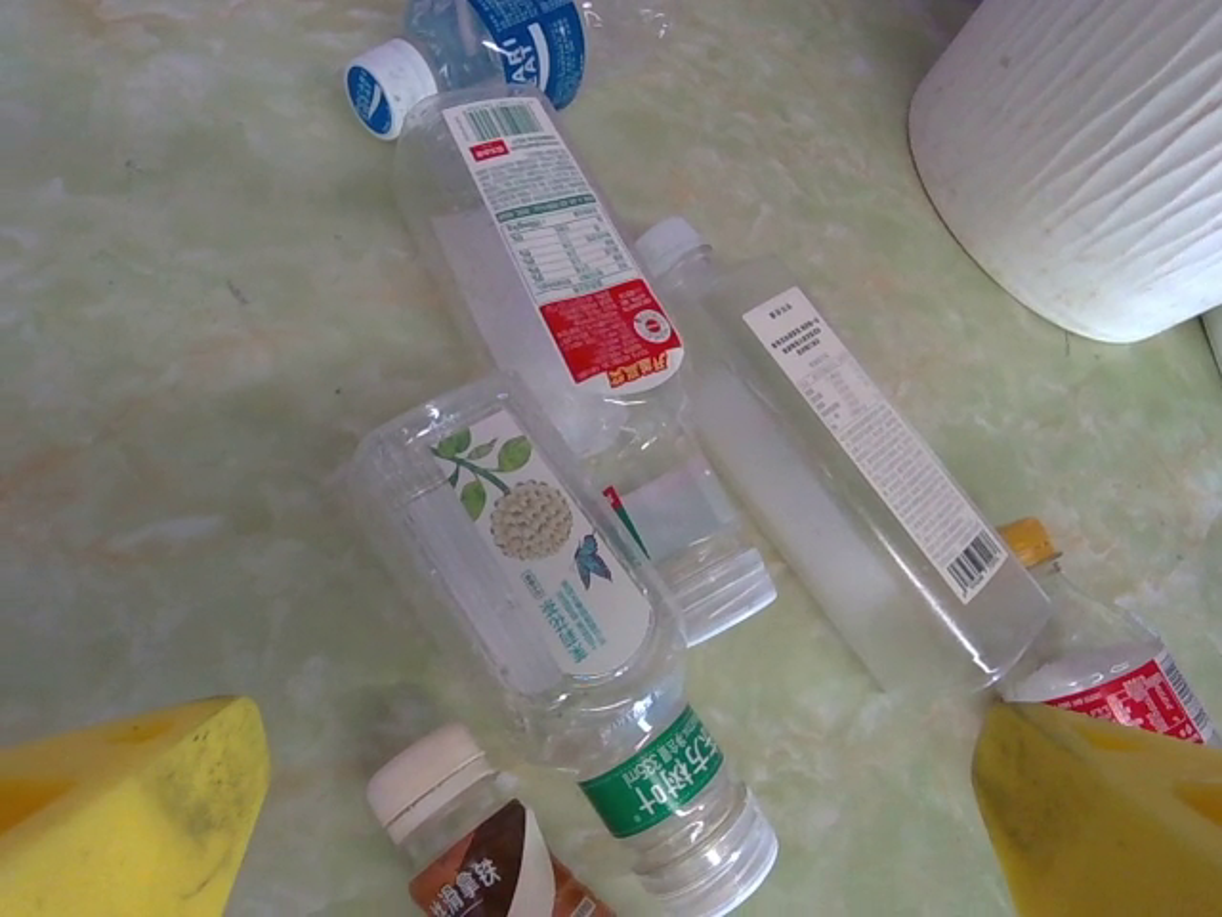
How far into the scene is the orange cap at [1028, 539], counting from the camera (centimetres)? Answer: 29.8 cm
What's the minimum gripper opening that fits around the bottle at [913, 577] (centimetres)? Answer: 6.3 cm
Check the length of the white label at [884, 447]. [centimetres] Answer: 12.4 cm
Which one's further back, the bottle at [913, 577] or the ribbed cream bin at [1066, 119]? Answer: the ribbed cream bin
Camera-to-white label at [884, 447] range (centimetres)? Answer: 26.6 cm
Based on this photo, what's the distance between the white label at [884, 447] and the bottle at [913, 577] (centimetres)? Answer: 4.6 cm
How long is the bottle at [913, 577] from one end to the other (centimetres)? Answer: 20.4 cm
